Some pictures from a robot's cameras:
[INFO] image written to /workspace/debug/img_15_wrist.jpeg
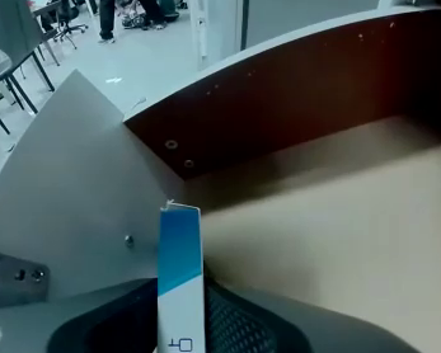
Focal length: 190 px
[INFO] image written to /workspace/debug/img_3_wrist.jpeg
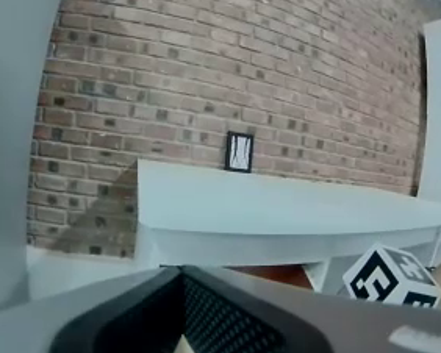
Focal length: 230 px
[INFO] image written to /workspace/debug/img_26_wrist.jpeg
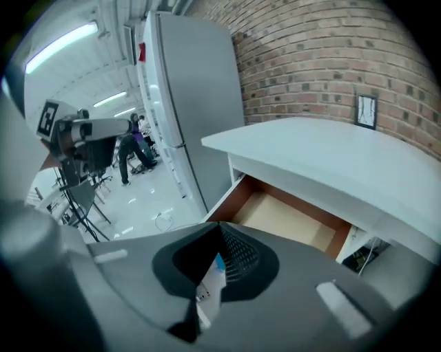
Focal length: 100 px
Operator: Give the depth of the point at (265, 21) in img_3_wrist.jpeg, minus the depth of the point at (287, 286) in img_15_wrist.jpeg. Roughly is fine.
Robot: 755 millimeters
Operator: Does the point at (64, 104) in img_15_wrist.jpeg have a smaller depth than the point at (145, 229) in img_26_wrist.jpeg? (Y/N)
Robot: Y
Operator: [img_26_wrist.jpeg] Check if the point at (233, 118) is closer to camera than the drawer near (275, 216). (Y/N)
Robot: N
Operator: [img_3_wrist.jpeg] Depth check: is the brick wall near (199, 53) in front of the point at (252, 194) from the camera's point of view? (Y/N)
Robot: N
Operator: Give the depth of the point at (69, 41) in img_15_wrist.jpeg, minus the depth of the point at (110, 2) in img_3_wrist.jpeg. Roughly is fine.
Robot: 1499 millimeters
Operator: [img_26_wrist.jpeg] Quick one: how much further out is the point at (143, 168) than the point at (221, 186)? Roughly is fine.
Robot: 1547 millimeters
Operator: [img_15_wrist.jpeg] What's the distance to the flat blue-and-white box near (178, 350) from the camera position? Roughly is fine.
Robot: 74 millimeters
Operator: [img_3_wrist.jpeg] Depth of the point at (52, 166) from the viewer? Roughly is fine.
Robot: 691 millimeters
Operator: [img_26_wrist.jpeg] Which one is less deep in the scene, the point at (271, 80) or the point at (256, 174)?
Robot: The point at (256, 174)
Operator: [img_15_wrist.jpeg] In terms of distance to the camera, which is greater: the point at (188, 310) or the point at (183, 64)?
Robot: The point at (183, 64)
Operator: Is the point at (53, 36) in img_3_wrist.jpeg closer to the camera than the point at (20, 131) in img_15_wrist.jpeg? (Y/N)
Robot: Y
